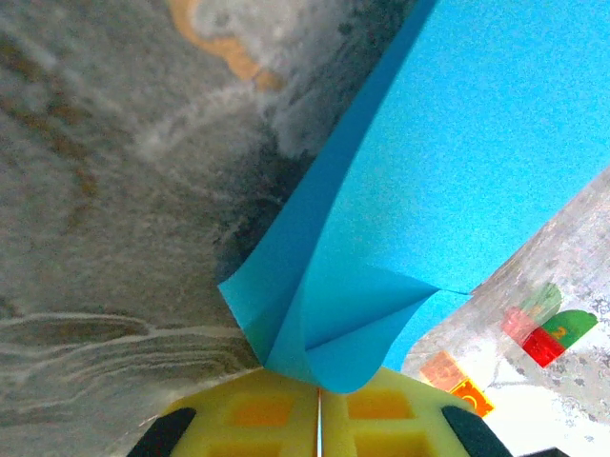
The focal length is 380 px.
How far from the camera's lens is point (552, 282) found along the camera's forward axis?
237 mm

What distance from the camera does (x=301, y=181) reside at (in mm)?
48

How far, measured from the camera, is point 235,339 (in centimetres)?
6.5

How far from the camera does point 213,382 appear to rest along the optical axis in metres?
0.07

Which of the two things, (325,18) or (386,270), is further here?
(386,270)

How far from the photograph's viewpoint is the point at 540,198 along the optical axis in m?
0.10

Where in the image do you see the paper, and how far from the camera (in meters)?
(457, 171), 0.064 meters

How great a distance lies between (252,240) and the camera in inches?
1.99

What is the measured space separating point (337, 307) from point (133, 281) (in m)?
0.04

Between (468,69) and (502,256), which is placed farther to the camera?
(502,256)

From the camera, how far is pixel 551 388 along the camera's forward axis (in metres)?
0.61

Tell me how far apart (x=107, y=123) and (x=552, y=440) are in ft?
2.58

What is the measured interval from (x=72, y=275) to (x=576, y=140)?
0.10 metres

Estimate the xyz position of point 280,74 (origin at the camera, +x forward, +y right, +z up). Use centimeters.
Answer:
(3.6, -0.3, 1.5)

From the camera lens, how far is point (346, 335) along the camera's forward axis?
0.263 feet

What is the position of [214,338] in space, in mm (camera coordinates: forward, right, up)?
(61, -16, -18)

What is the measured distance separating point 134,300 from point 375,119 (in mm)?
37

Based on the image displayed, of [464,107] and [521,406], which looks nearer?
[464,107]
